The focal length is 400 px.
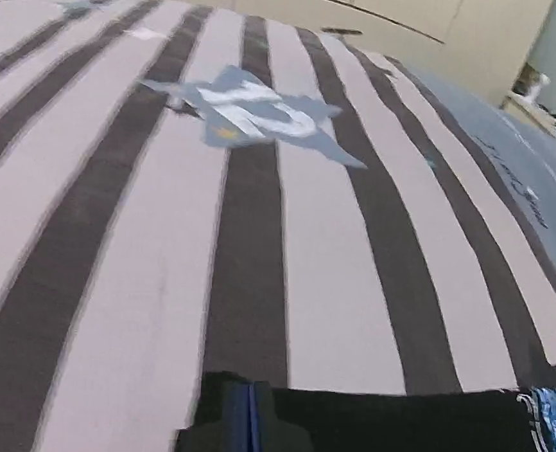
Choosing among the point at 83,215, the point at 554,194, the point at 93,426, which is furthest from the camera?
the point at 554,194

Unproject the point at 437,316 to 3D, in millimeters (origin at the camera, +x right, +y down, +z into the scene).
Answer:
(101, 53, 229)

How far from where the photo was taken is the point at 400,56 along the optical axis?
1373mm

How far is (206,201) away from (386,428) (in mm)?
169

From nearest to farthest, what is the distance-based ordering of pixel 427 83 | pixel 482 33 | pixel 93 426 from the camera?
pixel 93 426 < pixel 427 83 < pixel 482 33

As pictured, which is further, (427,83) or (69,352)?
(427,83)

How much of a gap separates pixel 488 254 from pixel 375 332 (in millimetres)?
168

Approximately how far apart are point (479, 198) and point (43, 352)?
0.41 meters

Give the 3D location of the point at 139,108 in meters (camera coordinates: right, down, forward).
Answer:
(-0.118, -0.107, 0.323)

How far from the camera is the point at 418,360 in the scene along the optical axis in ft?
0.65

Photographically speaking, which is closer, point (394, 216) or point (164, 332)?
point (164, 332)

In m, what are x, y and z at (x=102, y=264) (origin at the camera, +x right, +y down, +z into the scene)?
(-0.090, 0.018, 0.188)

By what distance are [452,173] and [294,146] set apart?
18.9 cm

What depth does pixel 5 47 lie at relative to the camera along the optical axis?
395 millimetres

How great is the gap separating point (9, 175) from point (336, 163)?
255 millimetres

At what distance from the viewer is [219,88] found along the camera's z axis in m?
0.39

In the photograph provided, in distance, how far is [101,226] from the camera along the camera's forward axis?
0.21 metres

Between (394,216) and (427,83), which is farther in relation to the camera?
(427,83)

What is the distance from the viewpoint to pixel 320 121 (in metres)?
0.39

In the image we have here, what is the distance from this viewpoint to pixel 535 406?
0.18m

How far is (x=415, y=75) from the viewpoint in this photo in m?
0.73

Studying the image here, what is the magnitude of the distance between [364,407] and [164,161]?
0.676ft

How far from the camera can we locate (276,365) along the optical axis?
172mm
